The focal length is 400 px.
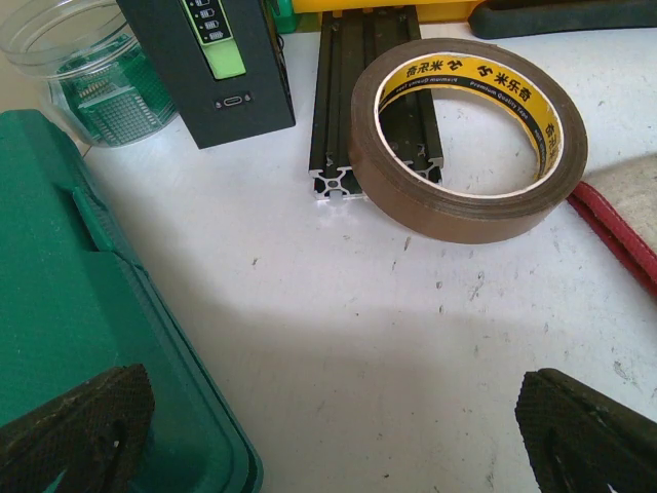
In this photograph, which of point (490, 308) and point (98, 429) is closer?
point (98, 429)

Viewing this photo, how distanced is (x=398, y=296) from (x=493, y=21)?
18.7 centimetres

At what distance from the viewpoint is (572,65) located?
0.22m

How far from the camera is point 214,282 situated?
17.7 cm

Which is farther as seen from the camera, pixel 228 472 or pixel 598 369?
pixel 598 369

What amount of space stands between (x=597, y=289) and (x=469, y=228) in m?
0.05

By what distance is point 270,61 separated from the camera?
195 millimetres

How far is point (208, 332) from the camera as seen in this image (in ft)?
0.54

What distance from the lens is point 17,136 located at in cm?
18.2

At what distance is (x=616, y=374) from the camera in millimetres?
131

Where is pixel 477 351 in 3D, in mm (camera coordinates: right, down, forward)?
(51, 36, 142)

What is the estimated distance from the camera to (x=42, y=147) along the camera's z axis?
0.18 metres

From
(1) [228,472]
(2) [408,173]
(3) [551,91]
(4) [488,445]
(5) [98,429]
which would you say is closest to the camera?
(5) [98,429]

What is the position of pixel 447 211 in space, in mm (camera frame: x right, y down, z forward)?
(41, -15, 146)

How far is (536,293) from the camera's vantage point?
0.15 meters

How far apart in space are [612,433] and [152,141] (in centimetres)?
25.7

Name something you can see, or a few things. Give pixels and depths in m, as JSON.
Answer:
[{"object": "brown tape roll", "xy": [462, 211], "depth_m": 0.146}, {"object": "green case", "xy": [62, 308], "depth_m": 0.123}, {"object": "white table", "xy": [338, 308], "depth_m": 0.161}]

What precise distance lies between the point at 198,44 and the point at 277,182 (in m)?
0.07
